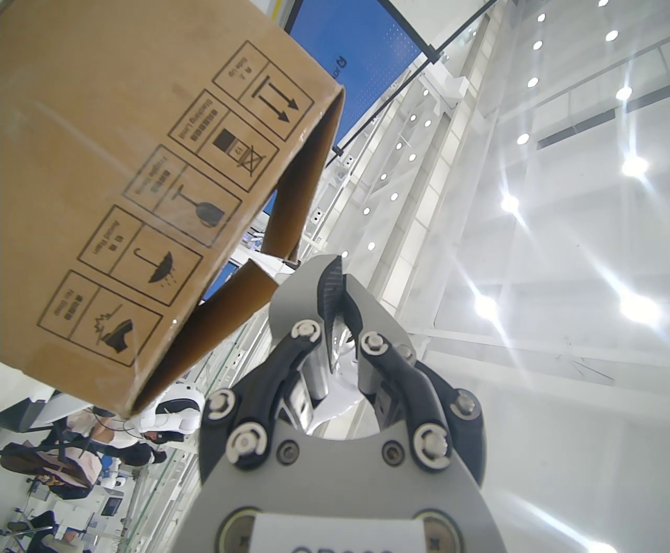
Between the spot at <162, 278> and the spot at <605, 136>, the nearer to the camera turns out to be the spot at <162, 278>.
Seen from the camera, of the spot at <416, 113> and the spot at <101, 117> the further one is the spot at <416, 113>.
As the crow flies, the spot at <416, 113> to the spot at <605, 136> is 443 centimeters.
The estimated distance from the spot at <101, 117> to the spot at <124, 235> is 6 centimeters.
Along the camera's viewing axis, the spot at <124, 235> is 12 centimeters out.
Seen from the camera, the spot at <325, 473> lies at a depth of 6 centimeters.
